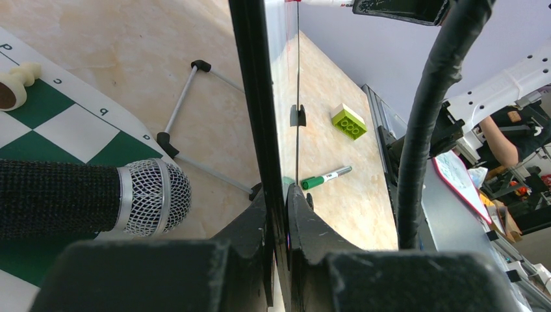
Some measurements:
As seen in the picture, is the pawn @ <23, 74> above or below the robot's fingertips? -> Above.
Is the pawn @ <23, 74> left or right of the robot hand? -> Left.
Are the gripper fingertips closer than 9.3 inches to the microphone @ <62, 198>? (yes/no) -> Yes.
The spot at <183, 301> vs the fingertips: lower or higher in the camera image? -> Lower.
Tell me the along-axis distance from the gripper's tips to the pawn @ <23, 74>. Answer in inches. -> 3.1 inches.
